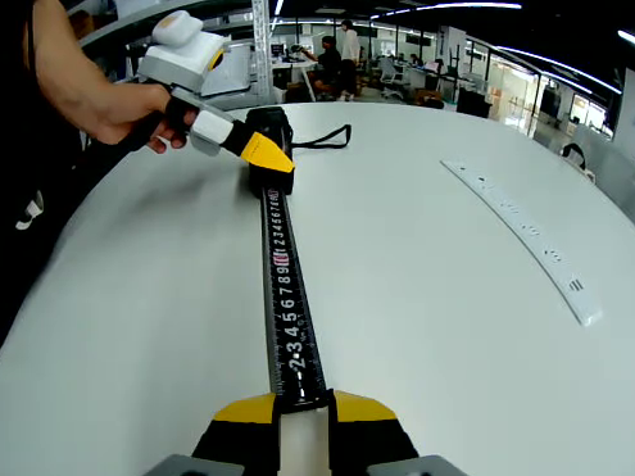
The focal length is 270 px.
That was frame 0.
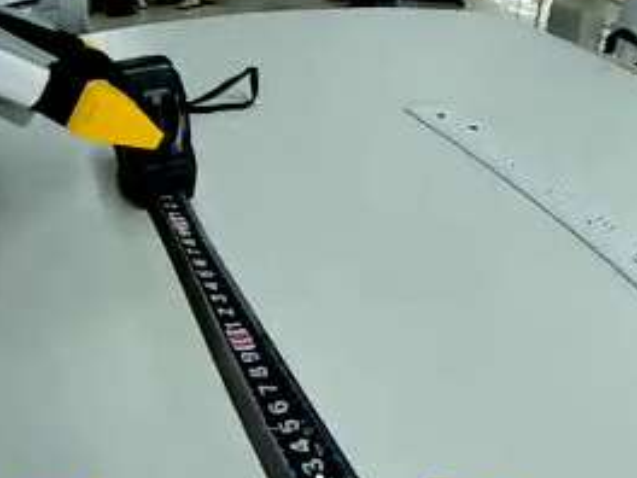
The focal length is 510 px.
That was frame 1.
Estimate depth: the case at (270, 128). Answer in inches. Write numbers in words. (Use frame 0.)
ten inches
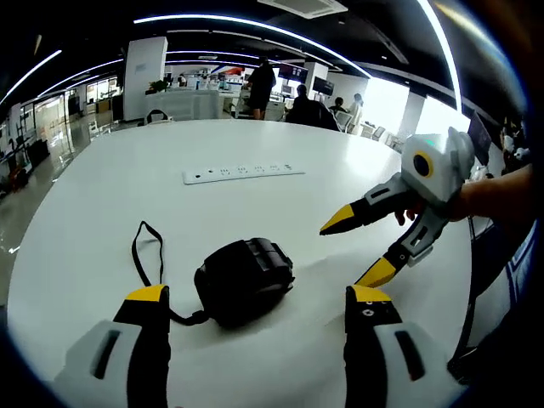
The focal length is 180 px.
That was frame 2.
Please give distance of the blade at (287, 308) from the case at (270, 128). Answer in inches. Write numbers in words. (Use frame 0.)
seven inches
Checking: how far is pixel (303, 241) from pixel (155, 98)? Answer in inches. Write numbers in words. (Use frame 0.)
eight inches
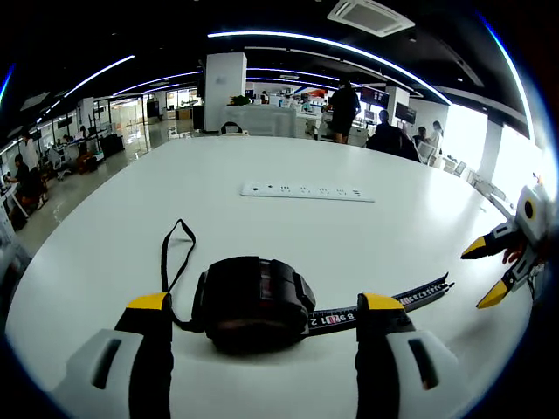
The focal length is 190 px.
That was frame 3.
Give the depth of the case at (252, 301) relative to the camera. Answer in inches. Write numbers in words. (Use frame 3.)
four inches
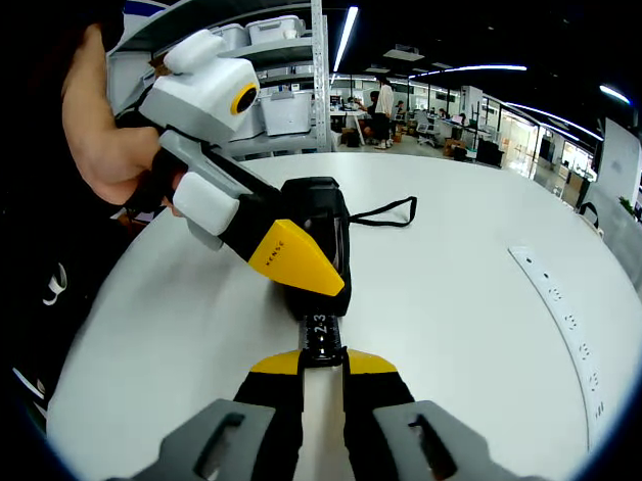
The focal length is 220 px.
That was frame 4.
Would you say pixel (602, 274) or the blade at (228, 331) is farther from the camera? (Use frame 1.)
pixel (602, 274)
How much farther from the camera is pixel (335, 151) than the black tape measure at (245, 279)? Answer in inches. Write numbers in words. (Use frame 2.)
twenty-three inches
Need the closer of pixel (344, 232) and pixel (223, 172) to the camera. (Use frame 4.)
pixel (223, 172)
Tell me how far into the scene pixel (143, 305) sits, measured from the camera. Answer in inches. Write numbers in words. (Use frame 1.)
ten inches
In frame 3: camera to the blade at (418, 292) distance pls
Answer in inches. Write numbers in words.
six inches
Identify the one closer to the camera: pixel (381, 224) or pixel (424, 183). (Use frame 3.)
pixel (381, 224)
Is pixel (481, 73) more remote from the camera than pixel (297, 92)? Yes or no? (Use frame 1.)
yes
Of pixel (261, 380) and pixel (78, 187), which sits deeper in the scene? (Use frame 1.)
pixel (78, 187)
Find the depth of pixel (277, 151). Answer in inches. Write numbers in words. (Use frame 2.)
twenty-one inches
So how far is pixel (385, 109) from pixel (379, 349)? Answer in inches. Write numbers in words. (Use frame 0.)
twenty-six inches
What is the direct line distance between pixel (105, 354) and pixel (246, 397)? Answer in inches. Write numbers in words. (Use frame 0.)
four inches
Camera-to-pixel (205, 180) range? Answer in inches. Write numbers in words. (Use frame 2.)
thirteen inches
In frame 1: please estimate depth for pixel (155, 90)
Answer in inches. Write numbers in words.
eleven inches
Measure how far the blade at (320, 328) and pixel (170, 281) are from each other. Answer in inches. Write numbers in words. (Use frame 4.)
seven inches
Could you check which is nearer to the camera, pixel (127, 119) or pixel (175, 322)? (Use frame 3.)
pixel (175, 322)
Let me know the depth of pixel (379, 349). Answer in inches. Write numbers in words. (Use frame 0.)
six inches
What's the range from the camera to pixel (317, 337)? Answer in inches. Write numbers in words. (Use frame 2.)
six inches
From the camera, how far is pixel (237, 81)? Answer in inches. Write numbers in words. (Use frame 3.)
one hundred fifty-three inches
